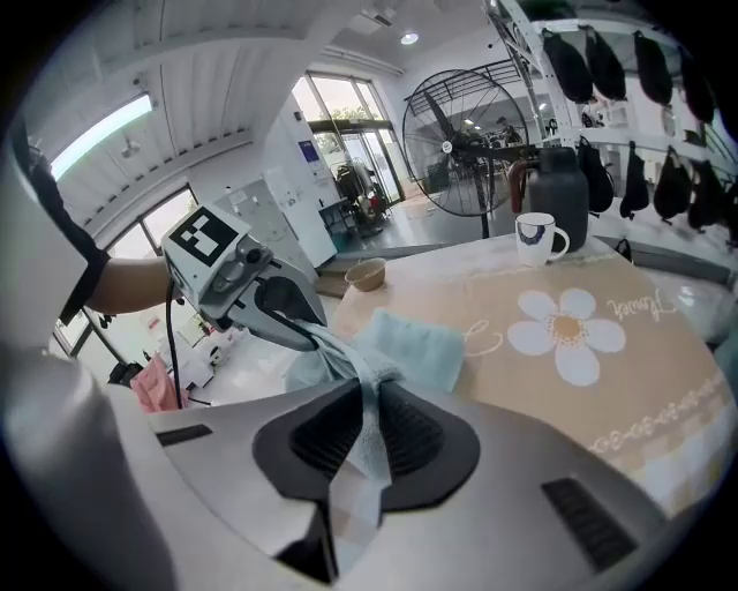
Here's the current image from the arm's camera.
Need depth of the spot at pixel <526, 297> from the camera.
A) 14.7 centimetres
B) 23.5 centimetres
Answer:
B) 23.5 centimetres
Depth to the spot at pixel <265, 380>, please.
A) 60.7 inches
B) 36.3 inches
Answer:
A) 60.7 inches
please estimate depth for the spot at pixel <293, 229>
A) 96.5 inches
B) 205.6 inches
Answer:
A) 96.5 inches
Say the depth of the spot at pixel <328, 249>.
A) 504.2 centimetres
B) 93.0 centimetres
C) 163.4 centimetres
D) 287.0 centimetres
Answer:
D) 287.0 centimetres
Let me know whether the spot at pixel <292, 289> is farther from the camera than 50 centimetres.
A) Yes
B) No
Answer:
B) No
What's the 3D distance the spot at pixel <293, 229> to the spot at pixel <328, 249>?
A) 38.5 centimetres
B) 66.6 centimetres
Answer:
B) 66.6 centimetres
